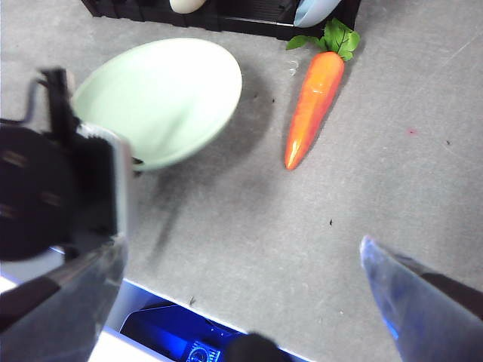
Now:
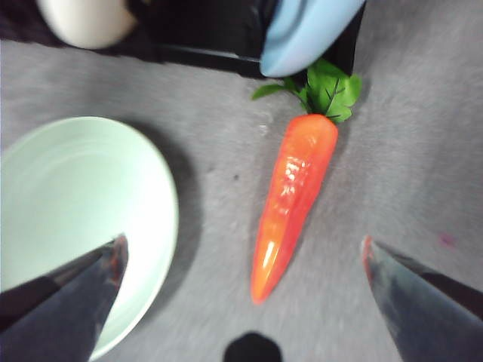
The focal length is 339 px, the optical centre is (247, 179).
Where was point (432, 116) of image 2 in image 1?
[404, 61]
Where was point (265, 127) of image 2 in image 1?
[293, 70]
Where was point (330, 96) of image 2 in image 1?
[339, 45]
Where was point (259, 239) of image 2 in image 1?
[290, 132]
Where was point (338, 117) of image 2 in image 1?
[344, 58]
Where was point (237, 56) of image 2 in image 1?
[275, 23]
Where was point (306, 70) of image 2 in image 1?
[323, 29]
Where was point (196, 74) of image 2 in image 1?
[246, 38]
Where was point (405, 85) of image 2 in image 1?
[387, 44]
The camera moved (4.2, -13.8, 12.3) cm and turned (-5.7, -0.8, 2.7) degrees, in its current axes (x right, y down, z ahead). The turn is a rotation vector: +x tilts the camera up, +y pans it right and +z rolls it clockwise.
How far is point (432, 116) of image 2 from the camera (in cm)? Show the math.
Same point in image 1: (404, 61)
Lens distortion: small
Without the rotation = (404, 61) rotated by (5.7, 0.8, -2.7) degrees = (410, 13)
Shift in y = 13 - 116 = -103 px
Pixels from centre = 13 - 179 = -166 px
Depth = (focal length * move down - pixels from centre * move ahead) / shift = (339 * (-13.8) - (-166) * 12.3) / (-103) = (-4678.2 - (-2041.8)) / (-103) = -2636.4 / (-103) = 25.6 cm
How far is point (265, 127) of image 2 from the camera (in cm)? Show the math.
Same point in image 1: (293, 70)
Lens distortion: small
Without the rotation = (293, 70) rotated by (5.7, 0.8, -2.7) degrees = (293, 29)
Shift in y = 29 - 127 = -98 px
Pixels from centre = 29 - 179 = -150 px
Depth = (focal length * move down - pixels from centre * move ahead) / shift = (339 * (-13.8) - (-150) * 12.3) / (-98) = (-4678.2 - (-1845)) / (-98) = -2833.2 / (-98) = 28.9 cm
